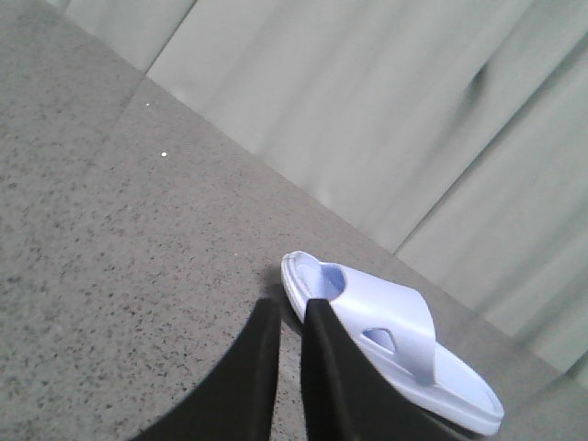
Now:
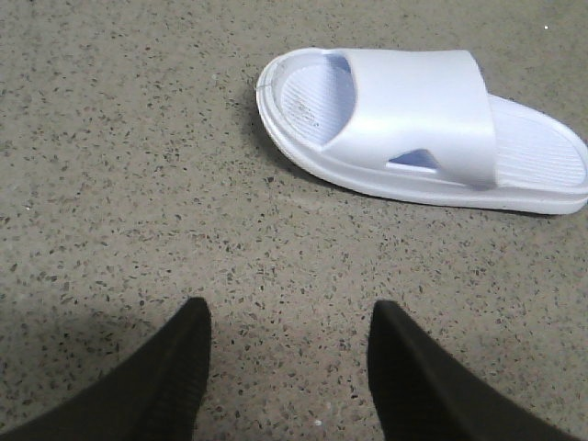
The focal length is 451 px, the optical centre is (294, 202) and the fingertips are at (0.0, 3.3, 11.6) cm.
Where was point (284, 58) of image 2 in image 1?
[300, 252]
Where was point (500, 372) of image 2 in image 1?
out of view
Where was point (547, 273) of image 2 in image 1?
out of view
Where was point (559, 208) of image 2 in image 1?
[477, 424]
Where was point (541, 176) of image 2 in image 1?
[463, 394]
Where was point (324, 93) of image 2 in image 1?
[317, 286]
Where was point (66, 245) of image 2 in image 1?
[145, 299]
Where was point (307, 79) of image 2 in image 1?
[308, 273]
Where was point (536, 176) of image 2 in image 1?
[459, 392]
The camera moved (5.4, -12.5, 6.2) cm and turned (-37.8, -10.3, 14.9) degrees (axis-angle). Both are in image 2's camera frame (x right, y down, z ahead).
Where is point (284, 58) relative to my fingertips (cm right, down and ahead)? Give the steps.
In image 1: (300, 252)
Lens distortion: small
Without the rotation = (300, 252) rotated by (37.8, 10.3, -14.9) degrees = (363, -90)
Disparity in y = -90 - 58 = -148 px
Pixels from centre = -90 - 202 = -292 px
Depth = (focal length * move down - pixels from centre * move ahead) / disparity = (451 * (-12.5) - (-292) * 6.2) / (-148) = (-5637.5 - (-1810.4)) / (-148) = -3827.1 / (-148) = 25.9 cm
Right of the camera = (x - centre x) * depth / focal length = (284 - 294) * 25.9 / 451 = -0.6 cm
Down from the camera = (y - centre y) * depth / focal length = (58 - 202) * 25.9 / 451 = -8.3 cm
Offset = (right, down, depth) - fingertips = (-0.6, -8.3, 25.9) - (0.0, 3.3, 11.6) = (-0.6, -11.6, 14.3) cm
Between the fingers? no
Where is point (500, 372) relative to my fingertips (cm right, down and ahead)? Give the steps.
In image 1: out of view, so can't triangulate
Depth ~ 23.9 cm
Right of the camera ~ 10.7 cm
Down from the camera ~ 8.9 cm
Offset = (right, down, depth) - fingertips = (10.7, 8.9, 23.9) - (0.0, 3.3, 11.6) = (10.7, 5.6, 12.3) cm
Between the fingers? no
